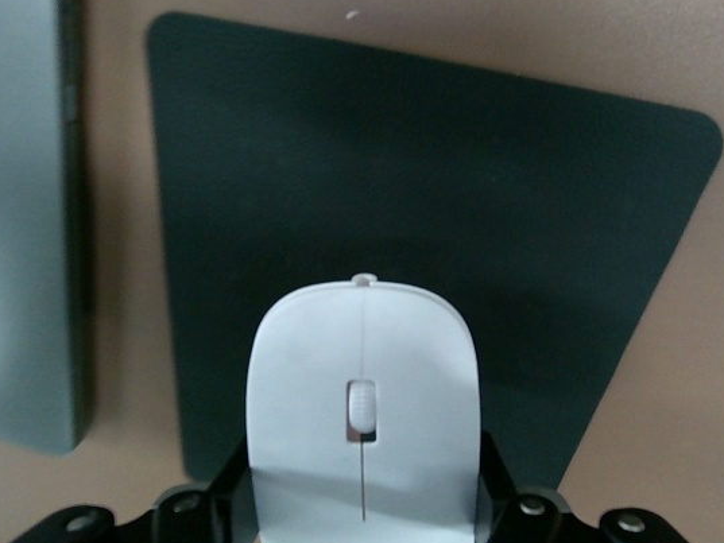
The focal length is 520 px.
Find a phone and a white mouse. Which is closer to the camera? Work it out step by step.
Phone: at (27, 284), depth ≈ 18.2 cm
White mouse: at (363, 412), depth ≈ 13.1 cm
Depths: 13.1 < 18.2
Closer to the camera: white mouse
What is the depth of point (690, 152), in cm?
14.1
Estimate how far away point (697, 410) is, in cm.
18.5
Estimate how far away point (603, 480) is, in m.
0.208
